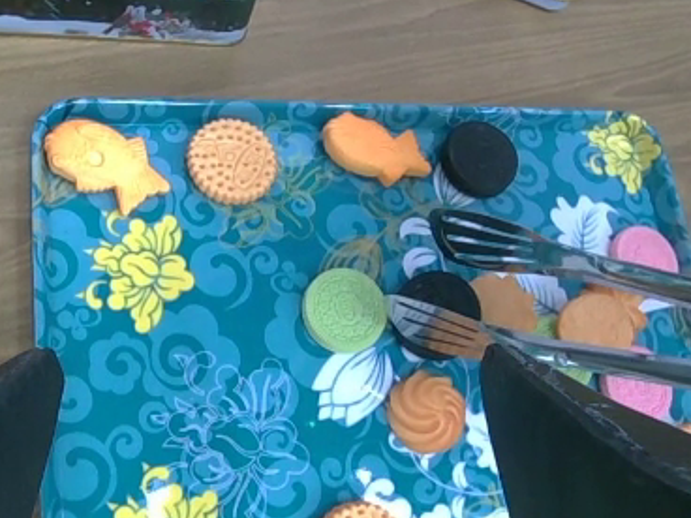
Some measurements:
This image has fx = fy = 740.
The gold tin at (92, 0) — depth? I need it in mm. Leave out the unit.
361
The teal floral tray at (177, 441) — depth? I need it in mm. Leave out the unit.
332
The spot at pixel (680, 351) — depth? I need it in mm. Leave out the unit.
449
